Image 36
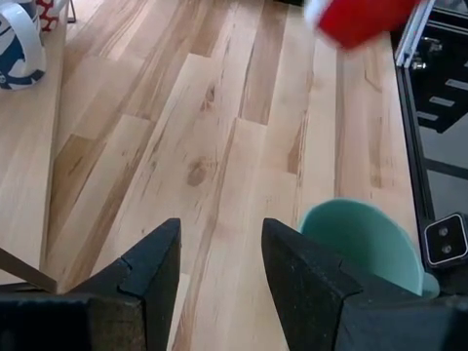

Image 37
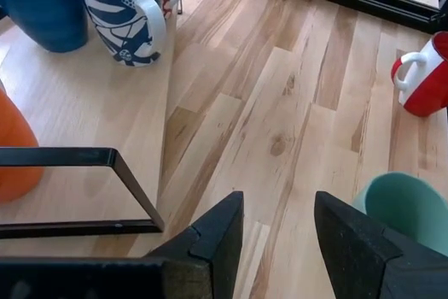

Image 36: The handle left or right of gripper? Left
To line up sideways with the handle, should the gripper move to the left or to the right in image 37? Right
